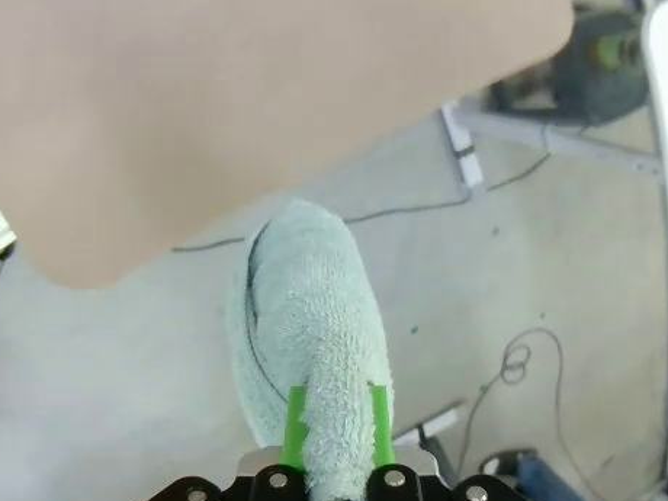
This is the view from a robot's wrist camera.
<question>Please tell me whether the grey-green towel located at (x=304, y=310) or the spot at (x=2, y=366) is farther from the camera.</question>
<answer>It would be the spot at (x=2, y=366).</answer>
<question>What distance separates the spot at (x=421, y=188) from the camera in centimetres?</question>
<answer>The camera is 152 cm from the spot at (x=421, y=188).</answer>
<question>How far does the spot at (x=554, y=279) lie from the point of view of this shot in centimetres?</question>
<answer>About 179 cm from the camera.</answer>
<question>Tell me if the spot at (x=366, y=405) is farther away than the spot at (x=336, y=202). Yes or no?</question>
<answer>no</answer>
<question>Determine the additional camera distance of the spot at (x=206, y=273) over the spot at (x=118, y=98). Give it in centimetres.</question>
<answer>My estimate is 98 cm.</answer>
